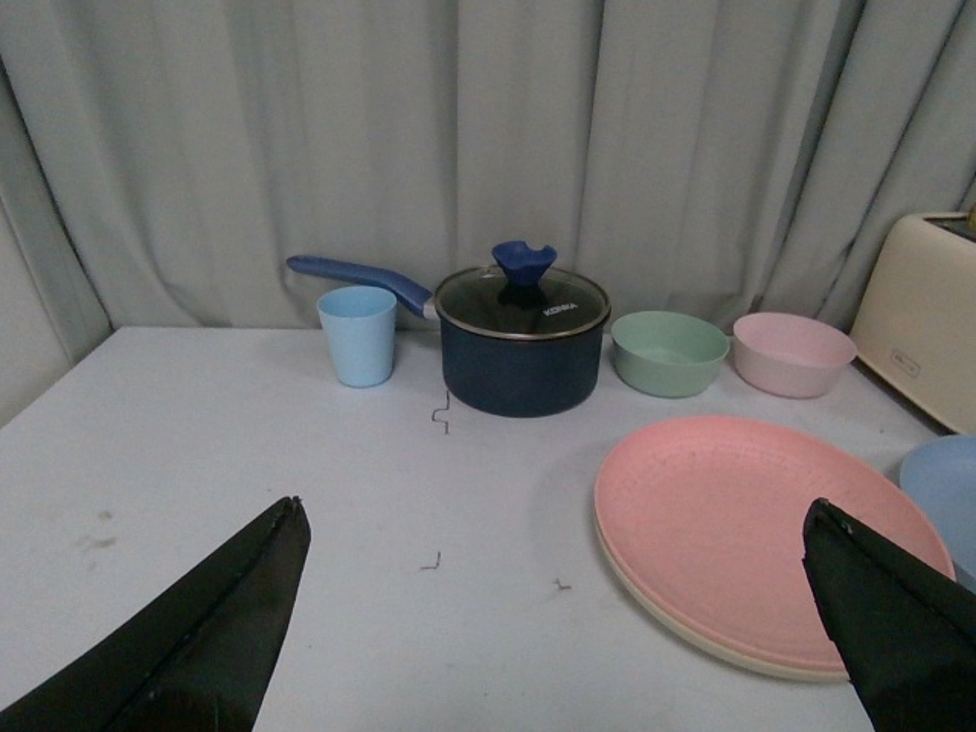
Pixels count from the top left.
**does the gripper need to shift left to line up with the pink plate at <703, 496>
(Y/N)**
N

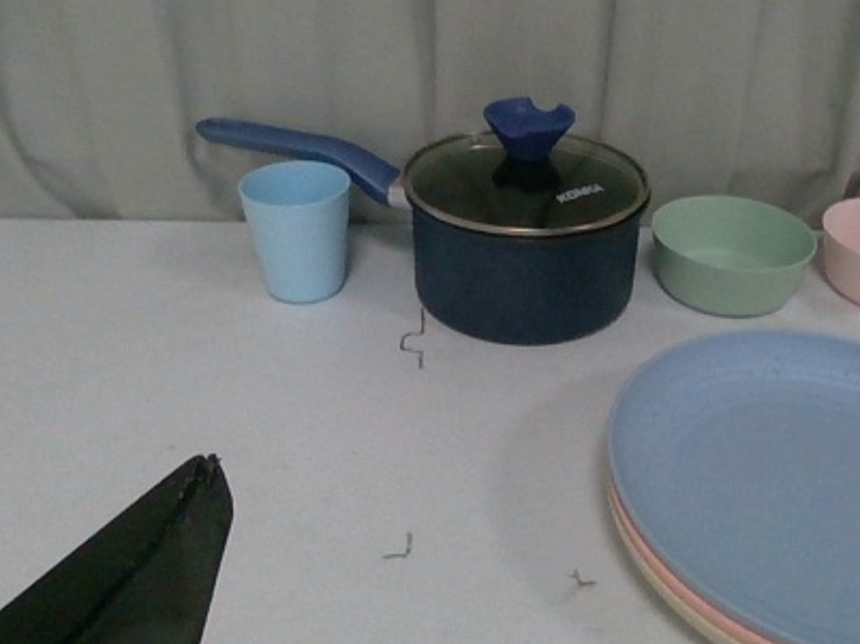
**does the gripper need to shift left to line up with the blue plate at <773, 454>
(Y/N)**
N

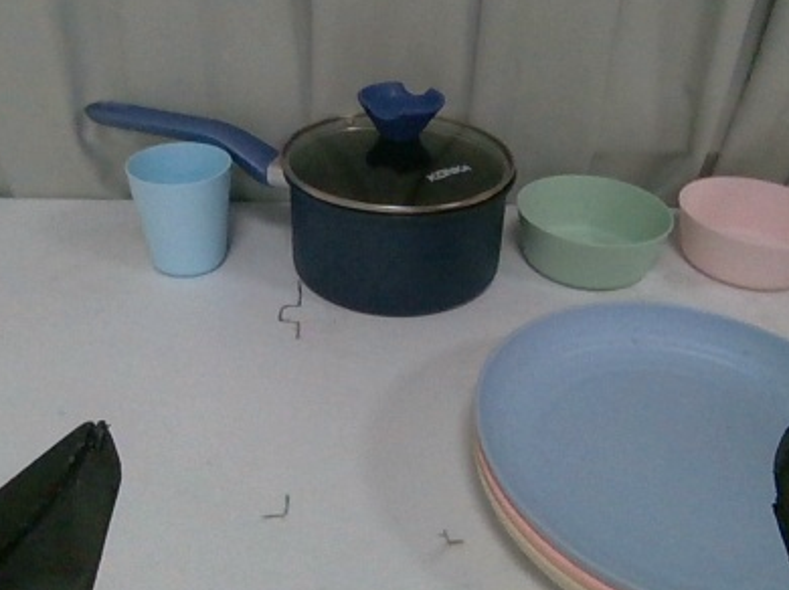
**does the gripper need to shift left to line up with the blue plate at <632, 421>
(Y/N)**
N

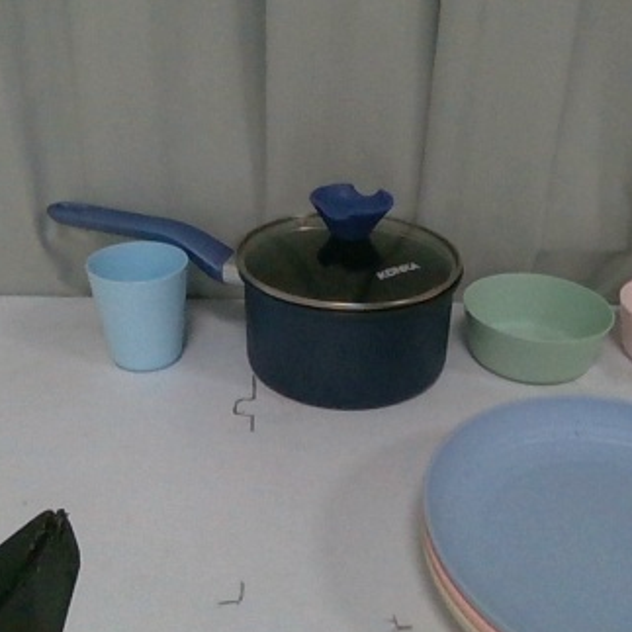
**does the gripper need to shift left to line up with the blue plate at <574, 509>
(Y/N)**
N

